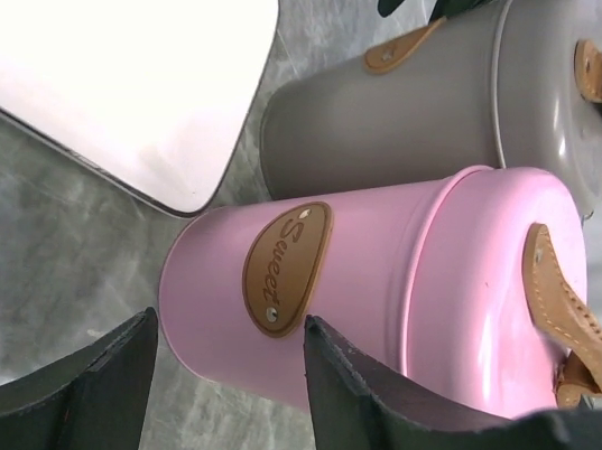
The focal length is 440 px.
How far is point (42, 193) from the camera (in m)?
0.19
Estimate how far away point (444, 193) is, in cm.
14.6
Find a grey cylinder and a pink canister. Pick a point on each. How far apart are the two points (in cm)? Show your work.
Grey cylinder: at (487, 94), depth ≈ 17.6 cm
Pink canister: at (409, 268), depth ≈ 13.7 cm
Offset in the image plane ≈ 8.5 cm
Depth offset = 17.6 - 13.7 = 3.9 cm
Distance = √(offset in the image plane² + depth offset²) = √(8.5² + 3.9²) = 9.4 cm
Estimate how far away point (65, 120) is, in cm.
17.0
